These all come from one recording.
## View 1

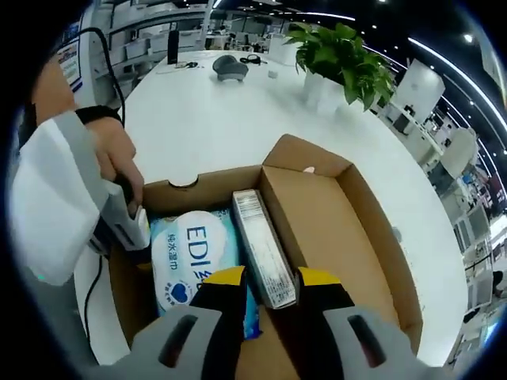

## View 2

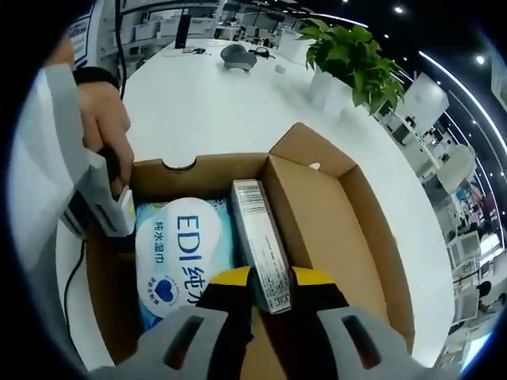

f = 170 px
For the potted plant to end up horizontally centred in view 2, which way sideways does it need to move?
left
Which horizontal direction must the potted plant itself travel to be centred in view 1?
left
